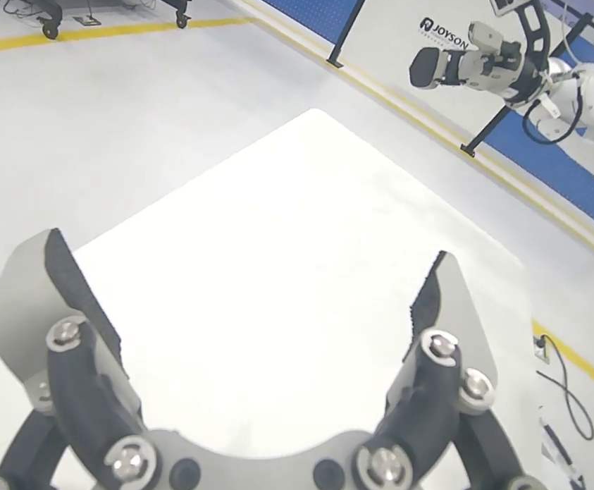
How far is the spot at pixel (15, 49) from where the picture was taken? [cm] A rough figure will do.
138 cm

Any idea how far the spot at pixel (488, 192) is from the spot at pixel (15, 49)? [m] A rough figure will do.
3.09 m

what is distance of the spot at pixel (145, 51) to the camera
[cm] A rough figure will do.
185 cm

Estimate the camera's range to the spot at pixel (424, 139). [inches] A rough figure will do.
111 in

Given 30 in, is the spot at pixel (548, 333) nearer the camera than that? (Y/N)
N

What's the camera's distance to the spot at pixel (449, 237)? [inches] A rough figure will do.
28 in

